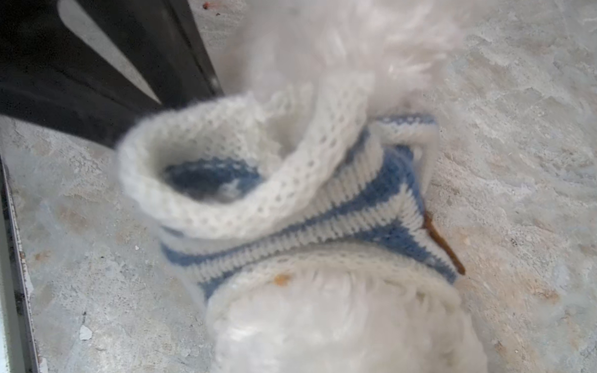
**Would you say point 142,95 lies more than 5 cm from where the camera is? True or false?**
true

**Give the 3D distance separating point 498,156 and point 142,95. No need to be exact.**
29 cm

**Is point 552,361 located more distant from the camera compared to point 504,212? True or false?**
false

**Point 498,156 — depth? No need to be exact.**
29 cm

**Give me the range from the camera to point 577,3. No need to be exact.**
45 cm

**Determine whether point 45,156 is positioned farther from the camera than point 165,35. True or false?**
true

